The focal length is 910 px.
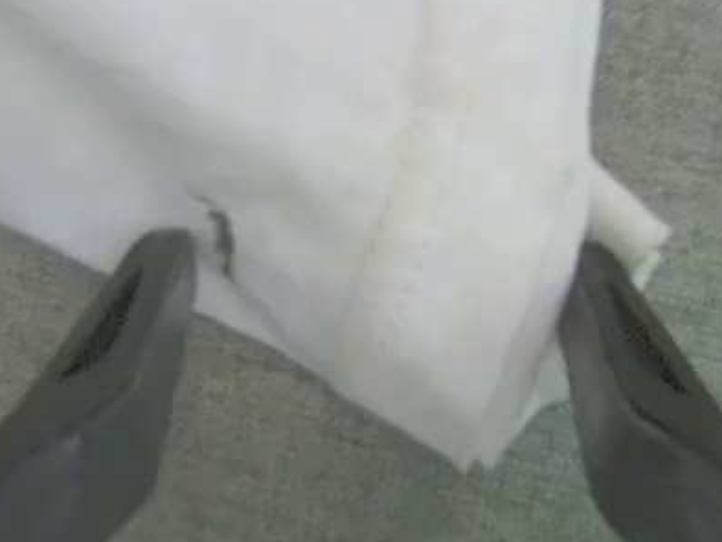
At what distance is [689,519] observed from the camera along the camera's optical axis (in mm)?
74

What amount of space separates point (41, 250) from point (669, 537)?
76 millimetres

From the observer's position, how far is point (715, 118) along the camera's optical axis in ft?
0.35

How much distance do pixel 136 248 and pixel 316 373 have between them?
0.03 m

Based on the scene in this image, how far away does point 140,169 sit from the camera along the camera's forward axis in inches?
3.94

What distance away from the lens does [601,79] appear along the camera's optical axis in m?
0.10

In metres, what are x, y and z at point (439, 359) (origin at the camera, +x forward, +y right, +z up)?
(0.097, 0.008, -0.009)

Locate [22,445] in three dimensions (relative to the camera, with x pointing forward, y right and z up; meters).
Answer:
(0.076, -0.028, -0.014)

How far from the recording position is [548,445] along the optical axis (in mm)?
110

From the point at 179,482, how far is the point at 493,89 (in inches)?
2.38

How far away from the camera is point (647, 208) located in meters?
0.11

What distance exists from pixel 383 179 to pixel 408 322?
1.5cm

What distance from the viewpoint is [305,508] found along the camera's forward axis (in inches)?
4.43

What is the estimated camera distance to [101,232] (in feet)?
0.34

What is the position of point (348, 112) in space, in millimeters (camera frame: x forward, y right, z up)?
(93, -1, 16)

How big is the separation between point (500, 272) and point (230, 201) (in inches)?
1.17

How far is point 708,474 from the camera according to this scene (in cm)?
7.6

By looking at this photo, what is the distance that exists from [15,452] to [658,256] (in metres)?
0.07
